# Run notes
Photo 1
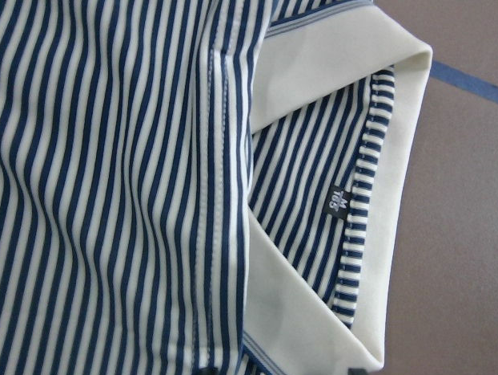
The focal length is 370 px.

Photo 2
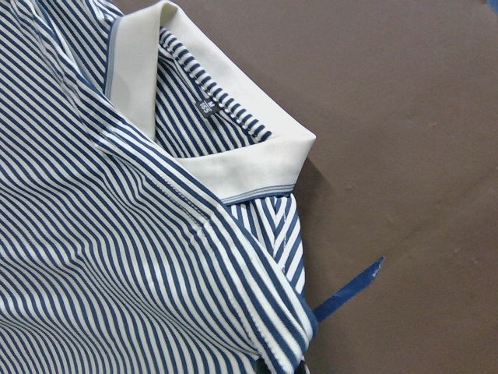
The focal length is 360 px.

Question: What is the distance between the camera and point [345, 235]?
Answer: 26.8 centimetres from the camera.

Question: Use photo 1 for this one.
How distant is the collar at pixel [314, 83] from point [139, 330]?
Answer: The distance is about 13.5 centimetres.

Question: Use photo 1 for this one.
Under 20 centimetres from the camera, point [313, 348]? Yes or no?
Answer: yes

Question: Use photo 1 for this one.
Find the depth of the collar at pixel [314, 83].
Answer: It's roughly 17.9 centimetres from the lens.

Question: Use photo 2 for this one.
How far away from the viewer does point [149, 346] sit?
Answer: Roughly 23.9 centimetres from the viewpoint.

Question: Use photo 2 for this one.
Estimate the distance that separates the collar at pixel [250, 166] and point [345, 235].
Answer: Best guess: 9.1 centimetres.

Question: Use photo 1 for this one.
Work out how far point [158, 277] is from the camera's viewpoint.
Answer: The depth is 15.2 centimetres.

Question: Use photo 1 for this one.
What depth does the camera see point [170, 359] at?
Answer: About 15.2 centimetres from the camera.

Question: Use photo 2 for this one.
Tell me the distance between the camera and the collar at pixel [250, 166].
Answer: I'd estimate 24.2 centimetres.

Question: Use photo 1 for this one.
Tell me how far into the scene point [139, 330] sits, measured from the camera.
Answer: Estimated at 15.1 centimetres.

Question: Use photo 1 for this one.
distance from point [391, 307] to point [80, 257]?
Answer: Just about 15.1 centimetres.

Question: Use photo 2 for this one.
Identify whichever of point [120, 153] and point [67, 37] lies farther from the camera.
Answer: The more distant is point [67, 37].

